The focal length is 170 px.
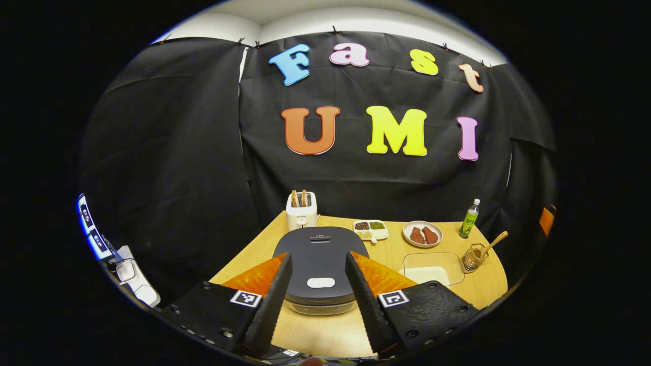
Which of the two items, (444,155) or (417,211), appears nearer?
(444,155)

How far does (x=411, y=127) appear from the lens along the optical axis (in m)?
0.698

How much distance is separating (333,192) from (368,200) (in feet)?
0.635

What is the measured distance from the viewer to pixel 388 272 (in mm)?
101

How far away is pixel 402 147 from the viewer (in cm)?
74.0

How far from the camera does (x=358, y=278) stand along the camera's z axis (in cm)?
9.9

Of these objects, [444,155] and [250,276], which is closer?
[250,276]

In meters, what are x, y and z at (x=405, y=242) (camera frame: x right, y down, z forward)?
(0.329, 0.263, 0.559)

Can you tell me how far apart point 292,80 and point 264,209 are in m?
0.916

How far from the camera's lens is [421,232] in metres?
0.594

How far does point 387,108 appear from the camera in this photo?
2.296 ft

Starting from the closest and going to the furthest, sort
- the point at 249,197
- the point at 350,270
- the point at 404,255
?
the point at 350,270
the point at 404,255
the point at 249,197

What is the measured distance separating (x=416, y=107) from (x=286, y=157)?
2.549 ft

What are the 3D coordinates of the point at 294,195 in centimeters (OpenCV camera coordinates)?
(-11.8, 4.7, 64.4)

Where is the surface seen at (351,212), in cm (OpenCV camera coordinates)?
(15.4, 17.1, 86.7)

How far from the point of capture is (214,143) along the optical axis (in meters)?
0.684

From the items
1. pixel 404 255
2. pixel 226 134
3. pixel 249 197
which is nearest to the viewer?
pixel 404 255

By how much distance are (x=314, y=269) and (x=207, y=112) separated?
897 millimetres

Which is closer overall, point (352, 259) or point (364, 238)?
point (352, 259)

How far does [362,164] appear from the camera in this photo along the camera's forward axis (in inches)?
31.63

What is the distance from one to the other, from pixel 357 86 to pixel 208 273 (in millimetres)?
1468

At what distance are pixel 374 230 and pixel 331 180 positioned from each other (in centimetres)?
35.8

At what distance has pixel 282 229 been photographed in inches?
27.20
